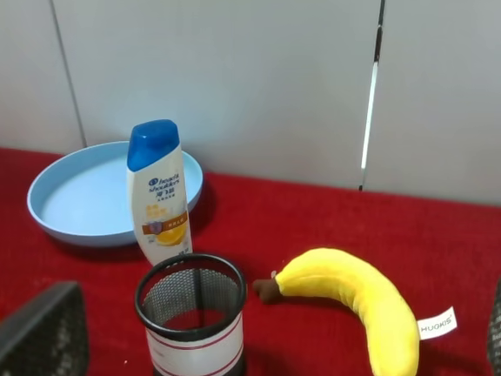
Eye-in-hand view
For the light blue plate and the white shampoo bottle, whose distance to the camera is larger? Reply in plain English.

Probably the light blue plate.

